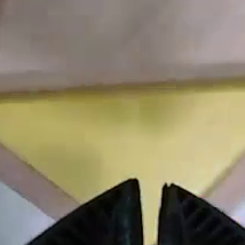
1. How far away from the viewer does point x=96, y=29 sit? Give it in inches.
5.6 in
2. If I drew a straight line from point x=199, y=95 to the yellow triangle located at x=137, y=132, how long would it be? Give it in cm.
2.1 cm
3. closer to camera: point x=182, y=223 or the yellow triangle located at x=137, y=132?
point x=182, y=223
